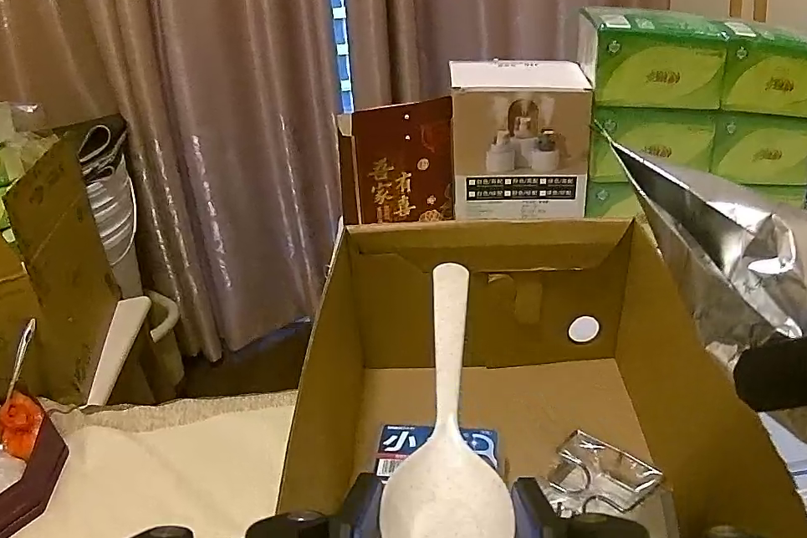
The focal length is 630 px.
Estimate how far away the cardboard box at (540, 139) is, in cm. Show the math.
Physical size ~ 12.9 cm
Edges: (453, 141), (589, 138)
Apparent size = sqrt((589 - 453)**2 + (141 - 138)**2) = 136 px
Distance from the camera = focal length * physical size / apparent size = 630 * 12.9 / 136 = 59.8 cm
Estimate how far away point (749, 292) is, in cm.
16.4
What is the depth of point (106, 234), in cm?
123.2
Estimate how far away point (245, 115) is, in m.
1.441
